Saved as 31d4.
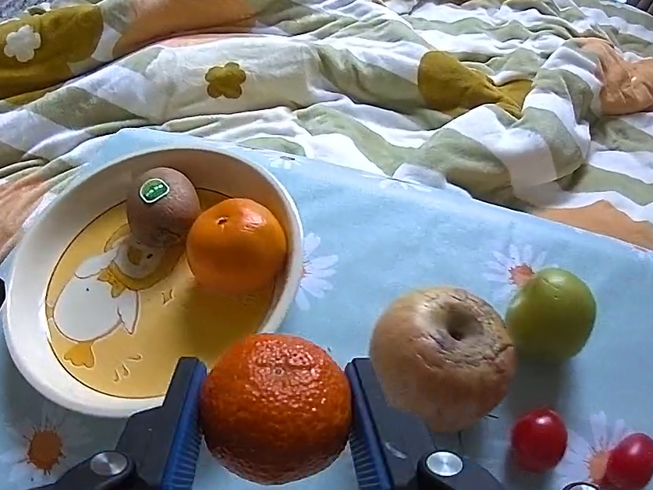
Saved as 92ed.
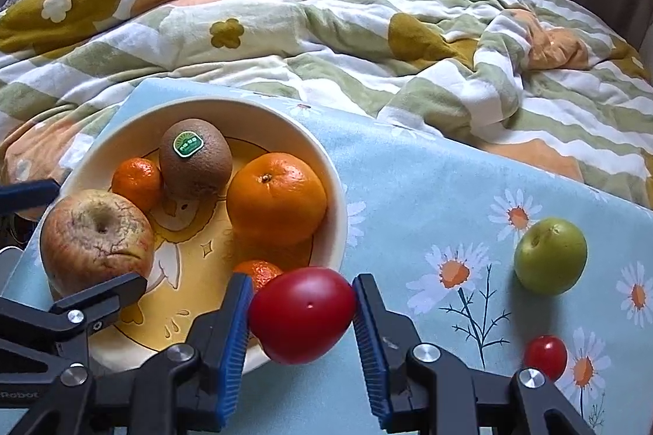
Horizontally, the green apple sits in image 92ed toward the right.
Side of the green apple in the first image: right.
